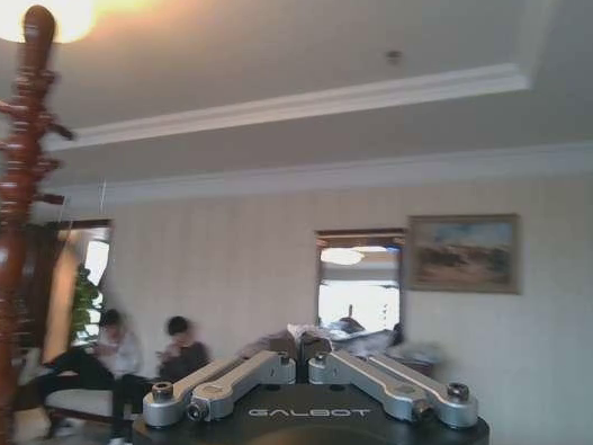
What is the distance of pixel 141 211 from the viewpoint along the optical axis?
183.79 inches

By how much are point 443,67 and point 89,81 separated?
7.633 ft

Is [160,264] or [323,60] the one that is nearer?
[323,60]

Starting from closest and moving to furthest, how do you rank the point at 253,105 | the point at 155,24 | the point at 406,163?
1. the point at 155,24
2. the point at 253,105
3. the point at 406,163

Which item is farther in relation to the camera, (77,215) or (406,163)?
(77,215)

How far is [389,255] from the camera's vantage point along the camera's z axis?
3.662m

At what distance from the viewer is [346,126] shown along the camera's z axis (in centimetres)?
326.2

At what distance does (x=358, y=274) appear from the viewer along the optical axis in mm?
3704

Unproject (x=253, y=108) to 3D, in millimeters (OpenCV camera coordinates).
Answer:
(-316, -830, 3259)

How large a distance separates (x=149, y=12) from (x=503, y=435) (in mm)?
3555

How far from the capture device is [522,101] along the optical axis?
2839 millimetres

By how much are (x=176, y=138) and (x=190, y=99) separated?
44.2cm

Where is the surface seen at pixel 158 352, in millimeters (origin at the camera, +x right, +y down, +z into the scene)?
(-1237, 1158, 3822)

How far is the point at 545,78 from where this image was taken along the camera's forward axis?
2.584m

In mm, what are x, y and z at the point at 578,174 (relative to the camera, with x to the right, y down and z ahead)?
(2095, -357, 3386)

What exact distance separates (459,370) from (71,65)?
3.471 meters

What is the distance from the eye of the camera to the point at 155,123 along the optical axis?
352.8 centimetres

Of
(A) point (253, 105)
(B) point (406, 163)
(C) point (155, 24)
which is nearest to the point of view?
(C) point (155, 24)

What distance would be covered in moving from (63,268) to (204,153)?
2.669 m

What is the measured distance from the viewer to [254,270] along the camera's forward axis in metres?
4.064

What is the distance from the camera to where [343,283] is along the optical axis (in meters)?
3.730

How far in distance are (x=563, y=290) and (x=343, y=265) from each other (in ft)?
5.299
